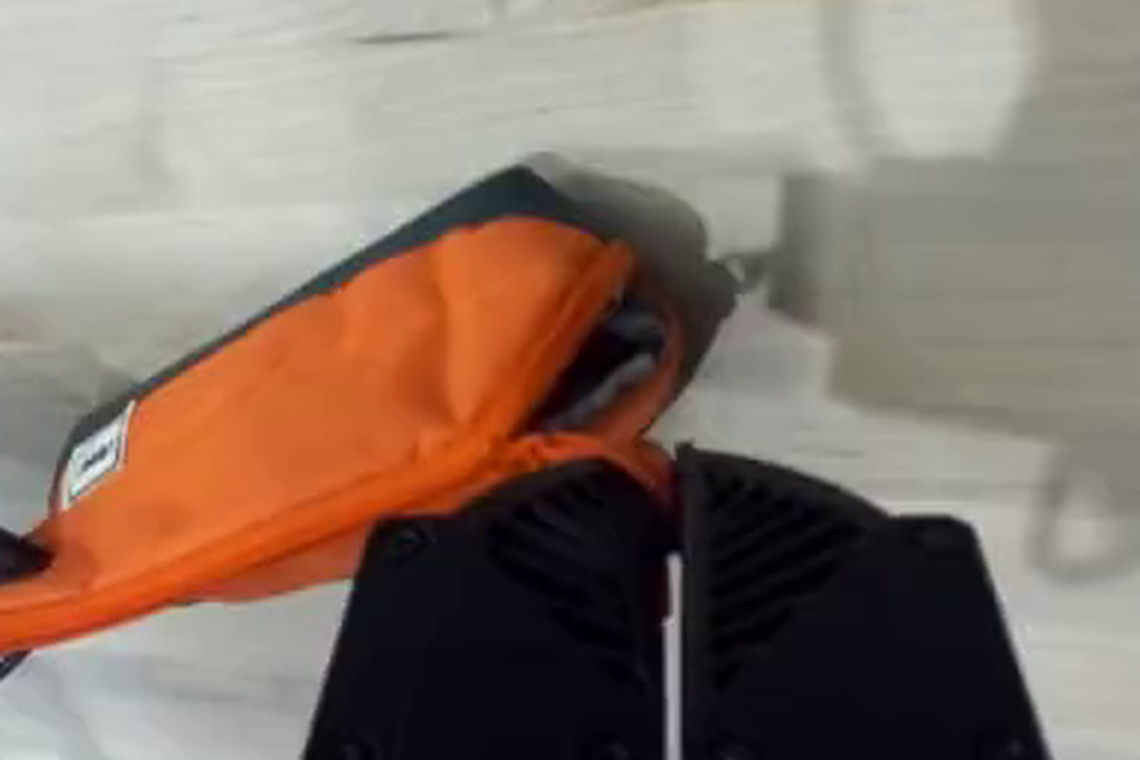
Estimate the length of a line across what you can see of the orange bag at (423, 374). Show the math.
True span ~ 20.8 cm
Opposite edges: (59, 478), (730, 288)
Span in pixels = sqrt((730 - 59)**2 + (478 - 288)**2) = 697 px
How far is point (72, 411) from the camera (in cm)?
40.2
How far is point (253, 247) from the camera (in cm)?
34.4
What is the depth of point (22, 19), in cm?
33.8
